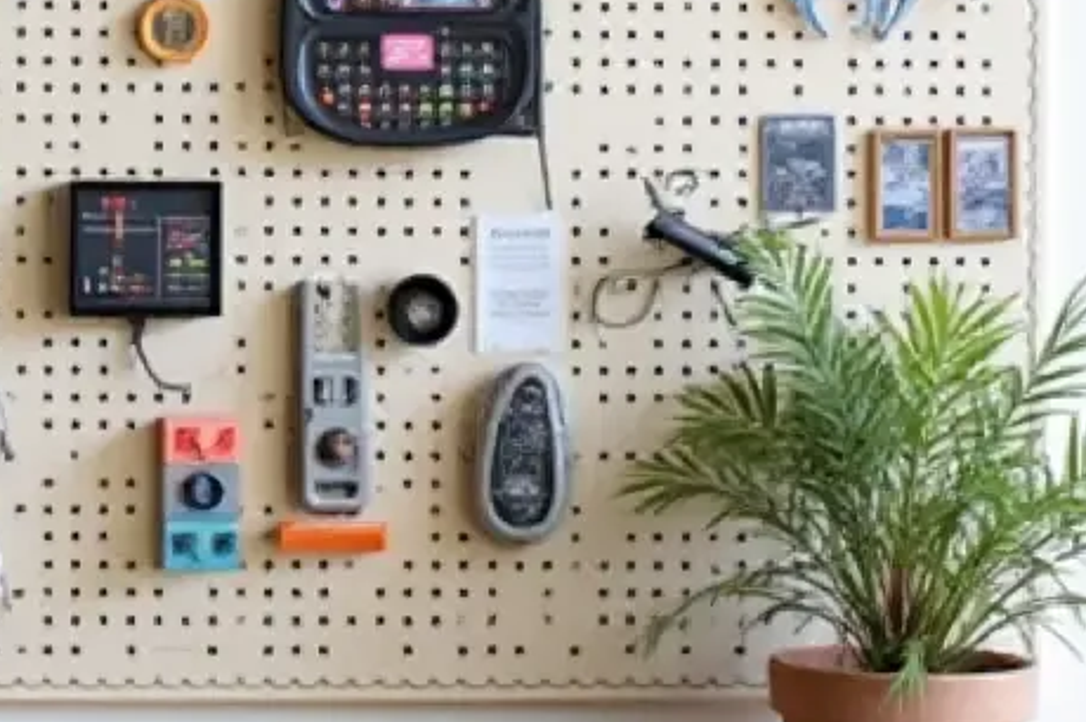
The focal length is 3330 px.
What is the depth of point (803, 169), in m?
2.523
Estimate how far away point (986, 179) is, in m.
2.521
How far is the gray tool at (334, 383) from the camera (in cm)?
250.8
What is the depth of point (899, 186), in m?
2.520
